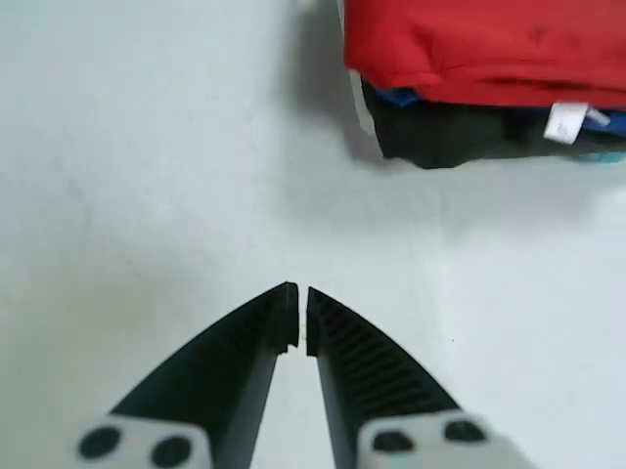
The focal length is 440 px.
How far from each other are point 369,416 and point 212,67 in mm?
251

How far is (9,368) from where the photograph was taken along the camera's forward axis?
23.1cm

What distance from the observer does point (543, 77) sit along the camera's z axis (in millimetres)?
183

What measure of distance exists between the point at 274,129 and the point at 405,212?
0.305 ft

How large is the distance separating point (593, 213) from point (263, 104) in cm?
20.2

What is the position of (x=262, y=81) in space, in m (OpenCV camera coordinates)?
(-0.037, -0.095, 0.274)

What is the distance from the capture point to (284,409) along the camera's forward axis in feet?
0.741

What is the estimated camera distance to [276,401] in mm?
227

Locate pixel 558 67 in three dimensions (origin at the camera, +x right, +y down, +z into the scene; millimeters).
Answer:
(96, -68, 181)

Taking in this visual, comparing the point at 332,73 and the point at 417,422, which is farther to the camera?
the point at 332,73

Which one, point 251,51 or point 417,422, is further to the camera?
point 251,51

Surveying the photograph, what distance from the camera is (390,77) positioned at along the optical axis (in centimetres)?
18.3

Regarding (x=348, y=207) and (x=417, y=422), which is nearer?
(x=417, y=422)

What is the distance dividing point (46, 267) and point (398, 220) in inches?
7.81

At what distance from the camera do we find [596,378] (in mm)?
229

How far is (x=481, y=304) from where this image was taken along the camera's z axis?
0.239 metres

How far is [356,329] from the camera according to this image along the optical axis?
0.369ft
